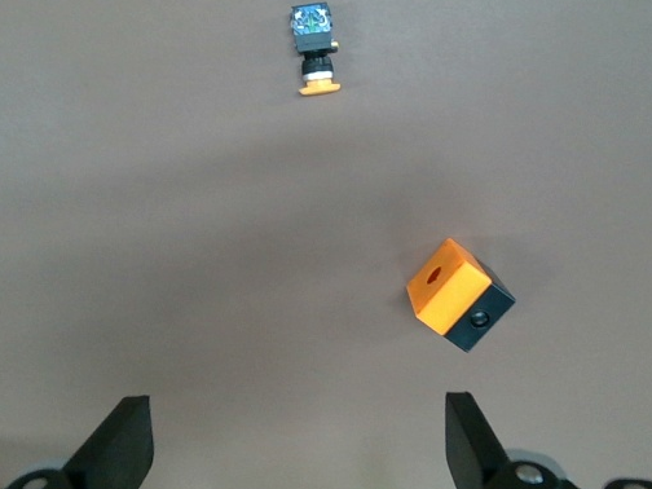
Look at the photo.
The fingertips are 36.3 centimeters off the table.
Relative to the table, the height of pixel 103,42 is 0.0 centimeters.
